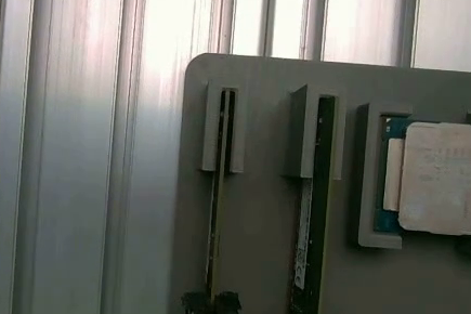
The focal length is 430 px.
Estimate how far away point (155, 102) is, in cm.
18.7
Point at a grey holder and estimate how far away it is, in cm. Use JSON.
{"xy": [235, 144], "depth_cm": 16.6}
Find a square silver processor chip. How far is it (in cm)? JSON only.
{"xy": [449, 177], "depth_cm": 16.6}
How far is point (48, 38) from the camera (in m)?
0.189
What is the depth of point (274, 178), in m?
0.181
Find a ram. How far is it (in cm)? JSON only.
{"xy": [220, 177], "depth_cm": 17.2}
